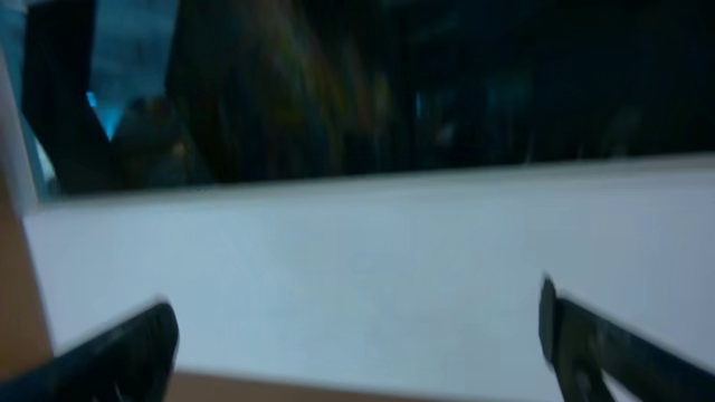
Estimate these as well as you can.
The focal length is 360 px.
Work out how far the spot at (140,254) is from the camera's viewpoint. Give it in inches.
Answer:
29.9
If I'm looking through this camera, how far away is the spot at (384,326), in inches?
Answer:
24.8
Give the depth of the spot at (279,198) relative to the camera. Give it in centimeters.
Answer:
64.5
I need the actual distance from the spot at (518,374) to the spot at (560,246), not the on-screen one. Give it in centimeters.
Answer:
22.3
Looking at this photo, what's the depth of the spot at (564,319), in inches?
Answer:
3.3
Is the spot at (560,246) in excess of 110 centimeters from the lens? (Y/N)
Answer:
N
